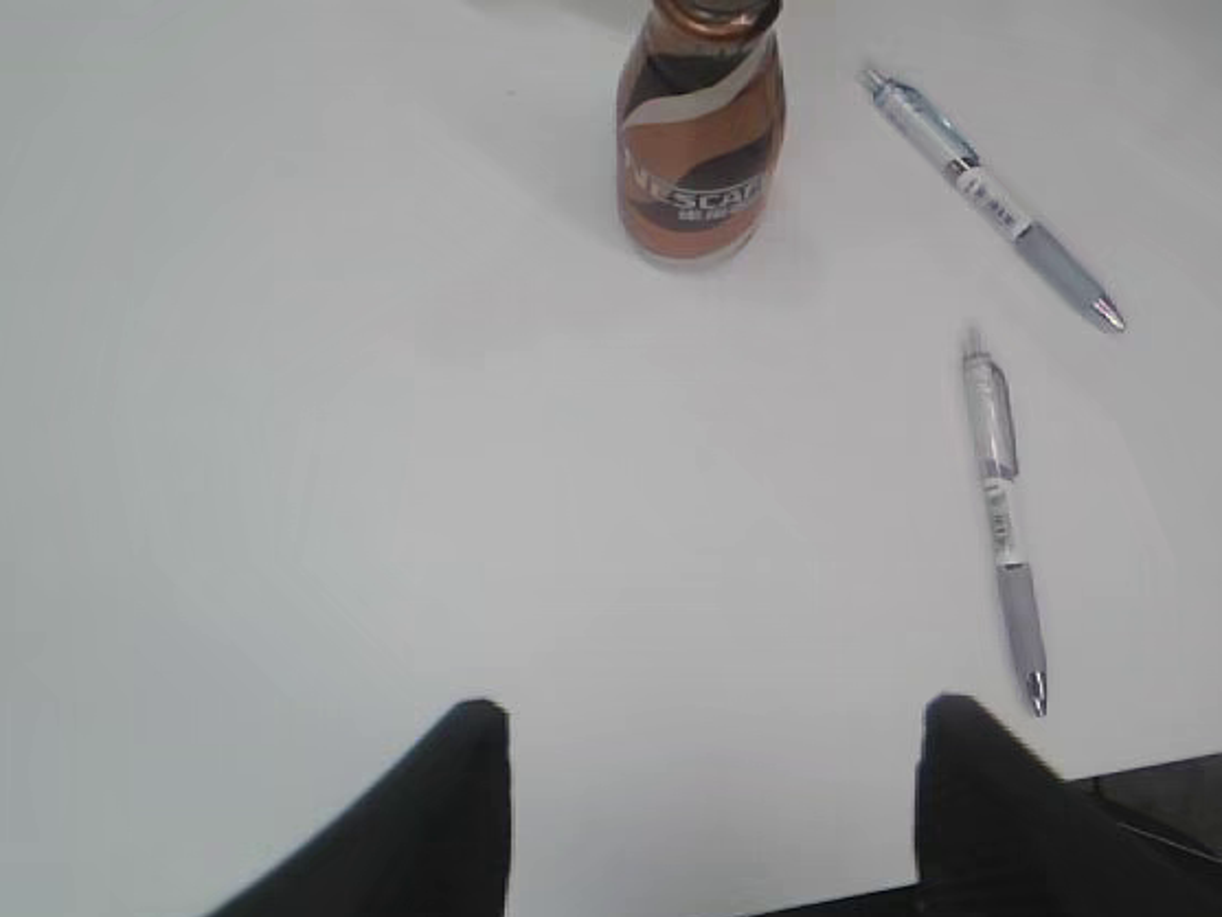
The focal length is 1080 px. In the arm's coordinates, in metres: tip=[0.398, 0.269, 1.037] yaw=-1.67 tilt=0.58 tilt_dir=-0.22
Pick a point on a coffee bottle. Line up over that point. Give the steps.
Coffee bottle: at (703, 77)
Spot straight below the gripper: (645, 737)
Error right in the picture ~ 0.010 m
Error up in the picture ~ 0.189 m
Picture right, in the arm's axes = (cos(yaw), sin(yaw)) = (cos(-1.67), sin(-1.67)) = (-0.099, -0.995)
Picture up, in the arm's axes = (-sin(yaw), cos(yaw)) = (0.995, -0.099)
Move = error right * picture right + error up * picture up = 0.010 * (-0.099, -0.995) + 0.189 * (0.995, -0.099) = (0.187, -0.029) m
Goal = tip + move = (0.398, 0.269) + (0.187, -0.029) = (0.585, 0.240) m
Distance to move = sqrt(0.187**2 + (-0.029)**2) = 0.189 m
Lined up already (within 0.02 m)? 0.189 >= 0.02, so no
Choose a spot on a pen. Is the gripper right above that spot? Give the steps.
Pen: at (931, 132)
Spot straight below the gripper: (645, 737)
Error right in the picture ~ 0.113 m
Error up in the picture ~ 0.241 m
Picture right, in the arm's axes = (cos(yaw), sin(yaw)) = (cos(-1.67), sin(-1.67)) = (-0.099, -0.995)
Picture up, in the arm's axes = (-sin(yaw), cos(yaw)) = (0.995, -0.099)
Move = error right * picture right + error up * picture up = 0.113 * (-0.099, -0.995) + 0.241 * (0.995, -0.099) = (0.229, -0.136) m
Goal = tip + move = (0.398, 0.269) + (0.229, -0.136) = (0.627, 0.133) m
Distance to move = sqrt(0.229**2 + (-0.136)**2) = 0.266 m
Lined up (within 0.02 m)? 0.266 >= 0.02, so no
